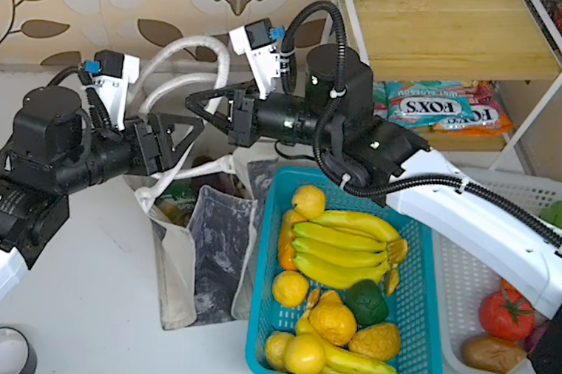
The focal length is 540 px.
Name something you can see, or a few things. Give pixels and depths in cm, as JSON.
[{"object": "green bell pepper", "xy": [366, 298], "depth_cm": 83.3}, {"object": "small yellow lemon", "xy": [290, 289], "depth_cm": 85.6}]
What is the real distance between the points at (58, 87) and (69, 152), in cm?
6.7
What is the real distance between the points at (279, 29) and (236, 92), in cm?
8.9
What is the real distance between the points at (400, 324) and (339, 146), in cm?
41.3
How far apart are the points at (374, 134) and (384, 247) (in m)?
0.354
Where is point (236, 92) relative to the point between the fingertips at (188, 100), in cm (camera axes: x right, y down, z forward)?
5.8, -0.8, -5.3
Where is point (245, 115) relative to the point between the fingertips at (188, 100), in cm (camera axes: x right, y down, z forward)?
6.8, 2.0, -7.5
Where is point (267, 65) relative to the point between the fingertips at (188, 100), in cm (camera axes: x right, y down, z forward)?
9.5, -4.0, -5.5
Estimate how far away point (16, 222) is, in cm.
50.0
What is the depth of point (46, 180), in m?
0.539
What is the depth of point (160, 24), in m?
1.177
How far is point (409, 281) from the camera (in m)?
0.860
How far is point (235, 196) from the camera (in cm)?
69.9
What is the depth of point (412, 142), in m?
0.579
